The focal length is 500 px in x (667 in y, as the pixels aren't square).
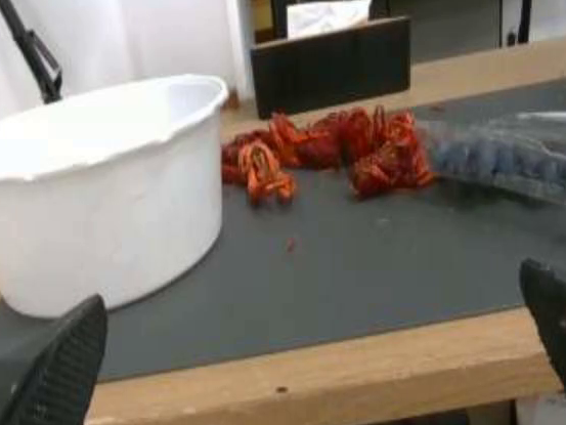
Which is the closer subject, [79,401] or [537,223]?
[79,401]

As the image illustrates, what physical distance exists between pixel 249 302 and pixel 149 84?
0.25m

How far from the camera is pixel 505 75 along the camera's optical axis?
2.414 feet

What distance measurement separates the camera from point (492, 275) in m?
0.32

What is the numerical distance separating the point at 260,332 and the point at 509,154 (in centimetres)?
21.7

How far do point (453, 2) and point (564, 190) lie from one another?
2.67 meters

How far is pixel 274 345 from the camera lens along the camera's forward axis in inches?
11.61

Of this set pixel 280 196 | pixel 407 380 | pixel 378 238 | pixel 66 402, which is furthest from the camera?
pixel 280 196

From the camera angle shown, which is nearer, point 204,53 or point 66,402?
point 66,402

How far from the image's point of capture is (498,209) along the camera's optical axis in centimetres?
39.1

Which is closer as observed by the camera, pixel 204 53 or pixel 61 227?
pixel 61 227

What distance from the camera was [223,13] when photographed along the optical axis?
2.708 feet

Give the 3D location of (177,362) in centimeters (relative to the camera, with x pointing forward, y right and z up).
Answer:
(29.5, -6.4, -6.8)

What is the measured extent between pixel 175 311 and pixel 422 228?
191mm

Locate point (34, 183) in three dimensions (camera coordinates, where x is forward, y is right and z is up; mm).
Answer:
(304, -155, 13)

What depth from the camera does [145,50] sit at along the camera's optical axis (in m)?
0.84

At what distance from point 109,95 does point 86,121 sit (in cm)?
3.0

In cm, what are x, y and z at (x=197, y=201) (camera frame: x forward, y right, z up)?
(37.5, -6.5, 0.6)

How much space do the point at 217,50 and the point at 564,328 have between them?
0.79m

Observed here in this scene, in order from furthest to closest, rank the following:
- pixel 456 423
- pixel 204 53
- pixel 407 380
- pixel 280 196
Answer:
pixel 456 423
pixel 204 53
pixel 280 196
pixel 407 380

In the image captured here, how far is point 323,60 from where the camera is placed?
72.6 centimetres

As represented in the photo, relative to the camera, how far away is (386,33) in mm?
727

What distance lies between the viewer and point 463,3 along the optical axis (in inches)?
109.25
